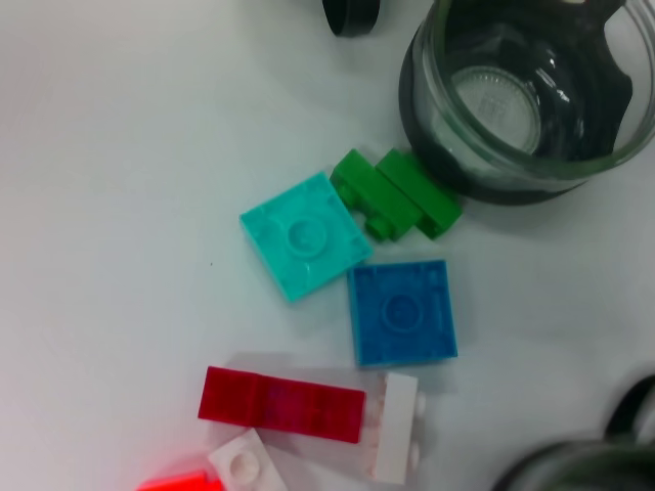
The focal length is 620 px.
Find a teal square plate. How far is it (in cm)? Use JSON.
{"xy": [304, 233], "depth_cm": 19.6}
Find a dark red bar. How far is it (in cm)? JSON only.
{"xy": [279, 403], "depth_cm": 18.4}
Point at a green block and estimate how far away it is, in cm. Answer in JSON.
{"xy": [393, 192], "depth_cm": 20.0}
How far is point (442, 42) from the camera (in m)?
0.176
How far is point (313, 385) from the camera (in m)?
0.187
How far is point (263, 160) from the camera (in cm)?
20.9
